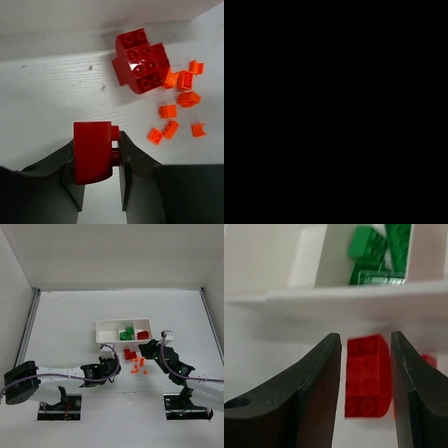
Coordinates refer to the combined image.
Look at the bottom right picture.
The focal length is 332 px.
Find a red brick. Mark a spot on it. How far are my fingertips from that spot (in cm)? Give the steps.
Where the fingertips would meet: pixel (365, 339), depth ≈ 14.9 cm
Red brick: pixel (368, 376), depth ≈ 25.2 cm
Forward = object depth − fingertip depth = 25.2 − 14.9 = 10.3 cm
Right of the fingertips ≈ -0.1 cm
Down from the fingertips ≈ 4.2 cm
Straight-line distance = √(forward² + right² + down²) = √(10.3² + (-0.1)² + 4.2²) = 11.1 cm
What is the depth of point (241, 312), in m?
0.434
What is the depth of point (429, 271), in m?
0.256
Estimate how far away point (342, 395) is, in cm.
30.5
